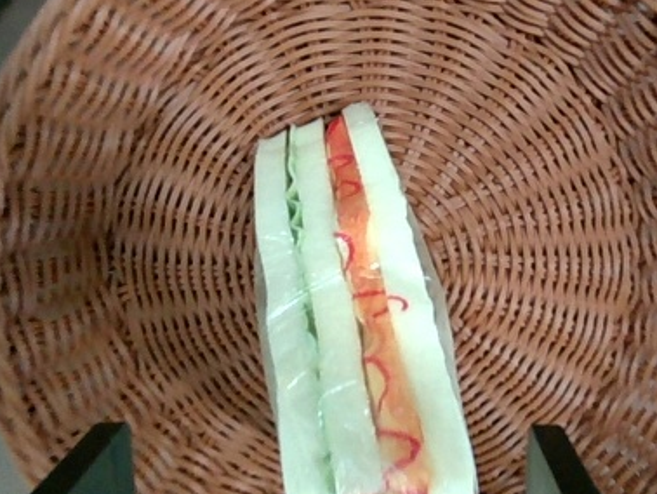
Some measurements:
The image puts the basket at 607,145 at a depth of 26.4 centimeters.
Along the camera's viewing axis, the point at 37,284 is 26.3 centimeters out.
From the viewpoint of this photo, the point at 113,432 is 14.7 centimeters away.
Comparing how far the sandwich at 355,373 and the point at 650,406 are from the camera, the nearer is the sandwich at 355,373.
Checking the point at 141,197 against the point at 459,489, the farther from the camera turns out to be the point at 141,197.
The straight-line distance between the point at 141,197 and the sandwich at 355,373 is 13.6 centimeters.
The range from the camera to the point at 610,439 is 26.6 centimeters.
